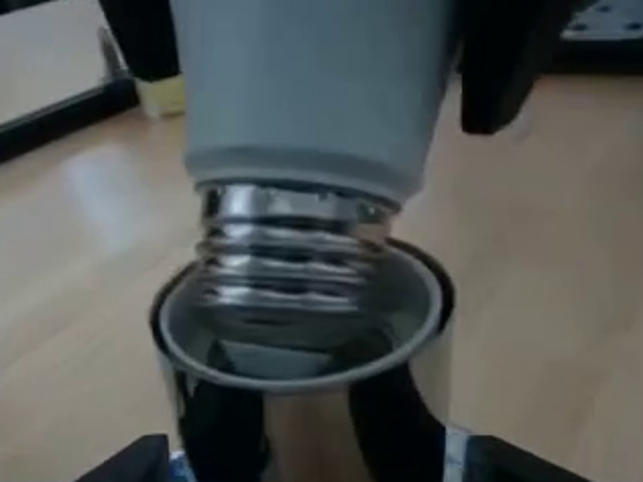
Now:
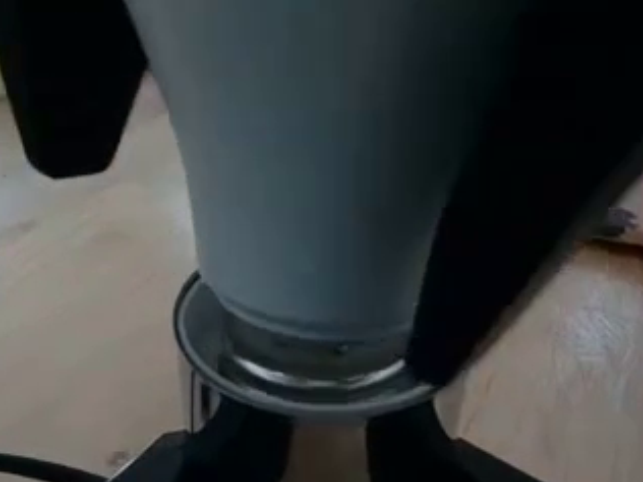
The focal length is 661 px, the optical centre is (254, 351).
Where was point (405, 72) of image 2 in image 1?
moved
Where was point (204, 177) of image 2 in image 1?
moved
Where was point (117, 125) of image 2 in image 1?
moved
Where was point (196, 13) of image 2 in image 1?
moved
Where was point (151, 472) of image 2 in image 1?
on the gripper
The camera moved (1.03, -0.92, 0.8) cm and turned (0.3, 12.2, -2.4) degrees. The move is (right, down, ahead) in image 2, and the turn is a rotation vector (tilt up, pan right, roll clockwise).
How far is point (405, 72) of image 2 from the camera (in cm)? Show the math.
Same point in image 1: it moved, so can't triangulate
Estimated depth ≈ 5.5 cm
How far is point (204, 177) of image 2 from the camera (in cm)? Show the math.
Same point in image 1: it moved, so can't triangulate
Estimated depth ≈ 7.0 cm
